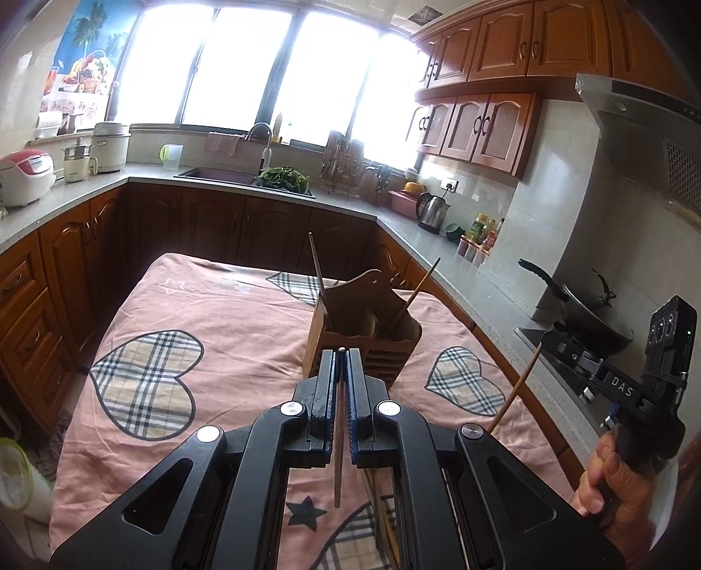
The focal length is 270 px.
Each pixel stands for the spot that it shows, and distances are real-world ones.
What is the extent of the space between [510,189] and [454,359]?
112.4 cm

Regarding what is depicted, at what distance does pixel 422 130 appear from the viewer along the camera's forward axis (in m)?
1.527

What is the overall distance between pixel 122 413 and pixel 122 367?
0.083 meters

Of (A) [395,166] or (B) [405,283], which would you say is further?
(A) [395,166]

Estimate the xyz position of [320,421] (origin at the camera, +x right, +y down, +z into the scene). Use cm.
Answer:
(-0.5, 4.0, 7.5)

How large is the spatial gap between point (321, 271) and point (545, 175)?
1248 mm

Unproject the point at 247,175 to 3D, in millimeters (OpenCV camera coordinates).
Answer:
(-588, -731, 1594)

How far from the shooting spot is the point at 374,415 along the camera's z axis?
77 mm

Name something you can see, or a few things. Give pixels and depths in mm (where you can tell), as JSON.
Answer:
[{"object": "dark chopstick", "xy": [338, 447]}, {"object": "stove", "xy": [535, 338], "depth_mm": 618}, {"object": "wooden utensil holder", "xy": [364, 333], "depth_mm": 373}]

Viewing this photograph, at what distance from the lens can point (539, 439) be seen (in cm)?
36.3

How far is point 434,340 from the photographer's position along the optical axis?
59.8cm

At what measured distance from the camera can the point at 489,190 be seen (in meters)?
1.308

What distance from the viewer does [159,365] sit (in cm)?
32.4

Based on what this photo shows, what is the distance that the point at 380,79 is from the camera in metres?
1.658

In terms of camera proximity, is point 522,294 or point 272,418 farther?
point 522,294

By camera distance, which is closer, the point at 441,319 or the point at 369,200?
the point at 441,319

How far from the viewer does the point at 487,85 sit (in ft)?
2.824

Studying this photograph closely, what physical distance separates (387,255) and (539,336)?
80.3cm
